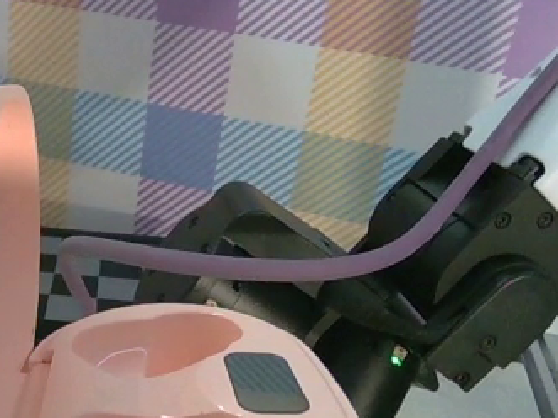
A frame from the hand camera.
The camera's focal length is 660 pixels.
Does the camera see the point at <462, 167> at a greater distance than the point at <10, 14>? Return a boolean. False
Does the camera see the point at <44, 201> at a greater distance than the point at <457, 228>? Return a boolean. True
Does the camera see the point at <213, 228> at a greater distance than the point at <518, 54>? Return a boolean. False
